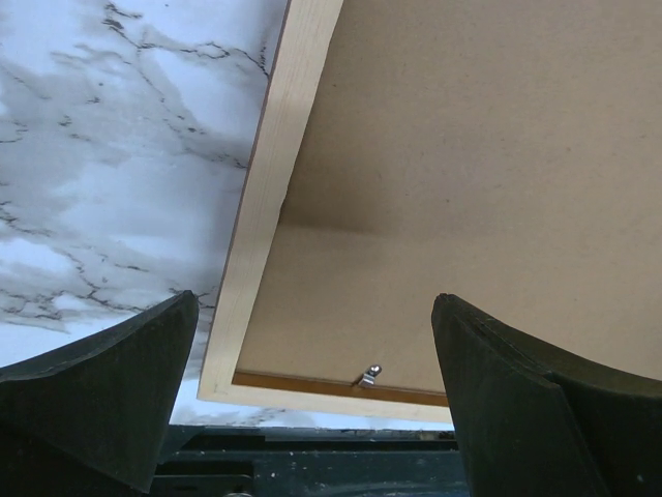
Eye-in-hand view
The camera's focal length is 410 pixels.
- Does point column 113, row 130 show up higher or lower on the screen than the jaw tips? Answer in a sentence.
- In the image, point column 113, row 130 appears higher than the jaw tips.
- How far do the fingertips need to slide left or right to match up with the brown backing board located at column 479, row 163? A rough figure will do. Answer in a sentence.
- Compared with the fingertips, the brown backing board located at column 479, row 163 sits off to the side by 7 centimeters to the right.
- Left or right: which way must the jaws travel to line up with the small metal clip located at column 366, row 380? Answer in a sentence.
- With the gripper as reference, the small metal clip located at column 366, row 380 sits to the right.
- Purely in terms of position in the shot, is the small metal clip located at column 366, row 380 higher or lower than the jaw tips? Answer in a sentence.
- In the shot, the small metal clip located at column 366, row 380 appears lower than the jaw tips.
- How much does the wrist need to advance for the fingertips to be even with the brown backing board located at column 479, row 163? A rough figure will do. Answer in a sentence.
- Projected onto the approach axis, the distance from the fingertips to the brown backing board located at column 479, row 163 comes to 6 centimeters.
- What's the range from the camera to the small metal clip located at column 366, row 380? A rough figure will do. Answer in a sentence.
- The picture puts the small metal clip located at column 366, row 380 at a depth of 23 centimeters.
